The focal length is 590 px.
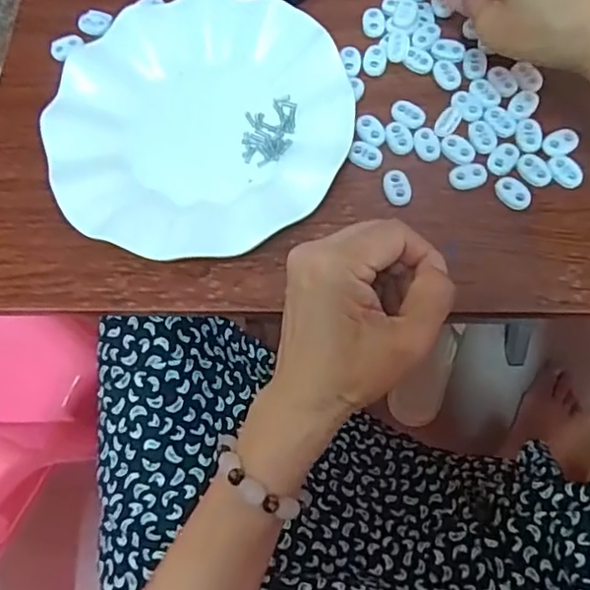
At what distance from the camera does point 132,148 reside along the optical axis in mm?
380

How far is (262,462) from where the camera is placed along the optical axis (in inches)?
11.80

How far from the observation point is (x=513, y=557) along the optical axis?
0.446 metres

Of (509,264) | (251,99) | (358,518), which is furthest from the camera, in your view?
(358,518)

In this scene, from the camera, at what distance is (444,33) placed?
389 mm

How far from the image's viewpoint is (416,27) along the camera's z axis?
0.379m

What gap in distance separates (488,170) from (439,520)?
0.304 m

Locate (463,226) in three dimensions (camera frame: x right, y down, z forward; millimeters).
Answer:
(102, -41, 347)

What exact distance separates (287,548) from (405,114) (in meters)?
0.323

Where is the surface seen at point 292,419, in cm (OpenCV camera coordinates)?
(-0.1, 6.1, 30.0)

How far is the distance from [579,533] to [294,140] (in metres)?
0.339

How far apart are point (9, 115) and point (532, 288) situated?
362 millimetres

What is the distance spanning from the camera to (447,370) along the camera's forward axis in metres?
0.814

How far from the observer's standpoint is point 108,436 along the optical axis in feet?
1.486

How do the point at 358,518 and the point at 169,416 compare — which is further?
the point at 358,518

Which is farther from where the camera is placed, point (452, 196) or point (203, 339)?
point (203, 339)

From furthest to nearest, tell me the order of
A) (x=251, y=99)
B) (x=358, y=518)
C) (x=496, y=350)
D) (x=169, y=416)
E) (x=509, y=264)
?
(x=496, y=350) → (x=358, y=518) → (x=169, y=416) → (x=251, y=99) → (x=509, y=264)

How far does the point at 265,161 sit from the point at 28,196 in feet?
0.513

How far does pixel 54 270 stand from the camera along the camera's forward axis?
1.203 ft

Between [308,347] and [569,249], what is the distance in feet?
0.565

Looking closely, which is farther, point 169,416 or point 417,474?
point 417,474

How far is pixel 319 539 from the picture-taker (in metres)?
0.477

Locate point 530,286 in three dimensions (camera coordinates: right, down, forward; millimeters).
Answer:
(139, -5, 341)
